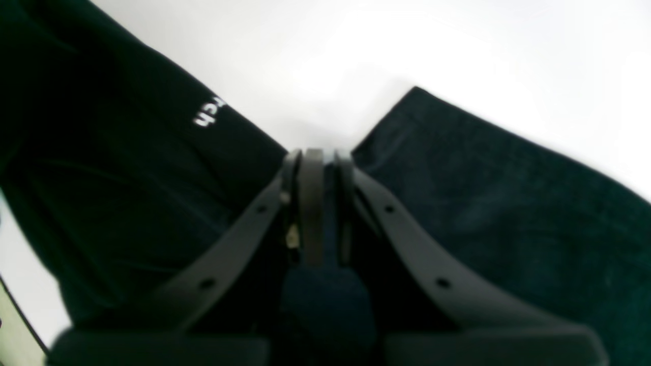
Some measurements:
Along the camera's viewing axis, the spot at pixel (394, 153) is 19 centimeters out.
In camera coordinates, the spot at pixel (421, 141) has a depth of 19 centimeters.
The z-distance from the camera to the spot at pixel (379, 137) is 19 centimeters.
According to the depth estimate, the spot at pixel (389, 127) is 19 centimeters from the camera.
